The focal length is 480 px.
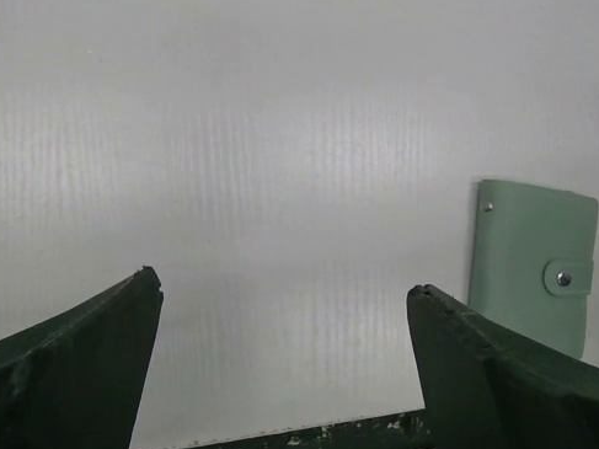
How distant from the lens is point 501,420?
0.270 feet

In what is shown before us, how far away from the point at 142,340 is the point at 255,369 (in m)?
0.117

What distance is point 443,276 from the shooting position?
28.1 centimetres

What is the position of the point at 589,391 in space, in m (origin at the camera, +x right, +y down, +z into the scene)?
(0.041, 0.024, 0.067)

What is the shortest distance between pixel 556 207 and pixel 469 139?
0.215ft

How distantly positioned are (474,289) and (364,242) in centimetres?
7.3

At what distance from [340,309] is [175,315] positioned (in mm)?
87

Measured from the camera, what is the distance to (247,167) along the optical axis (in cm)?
24.8

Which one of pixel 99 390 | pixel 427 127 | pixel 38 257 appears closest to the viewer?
pixel 99 390

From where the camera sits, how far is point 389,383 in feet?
0.883

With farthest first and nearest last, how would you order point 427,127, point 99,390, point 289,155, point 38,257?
1. point 427,127
2. point 289,155
3. point 38,257
4. point 99,390

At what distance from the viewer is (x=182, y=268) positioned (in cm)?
23.8

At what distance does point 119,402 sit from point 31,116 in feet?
0.510

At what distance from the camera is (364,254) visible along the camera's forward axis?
0.266 meters

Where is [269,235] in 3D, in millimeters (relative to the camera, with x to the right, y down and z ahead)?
(-15, 6, 251)

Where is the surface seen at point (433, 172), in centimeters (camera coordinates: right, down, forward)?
(7.8, -3.0, 28.0)

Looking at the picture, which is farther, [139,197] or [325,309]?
[325,309]

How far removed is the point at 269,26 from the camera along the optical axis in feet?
0.830

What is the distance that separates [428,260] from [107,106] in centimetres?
18.9

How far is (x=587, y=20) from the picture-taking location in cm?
31.6

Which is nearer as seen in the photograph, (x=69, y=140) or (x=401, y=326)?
(x=69, y=140)

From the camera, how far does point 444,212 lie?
0.923 feet

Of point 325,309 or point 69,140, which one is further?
point 325,309
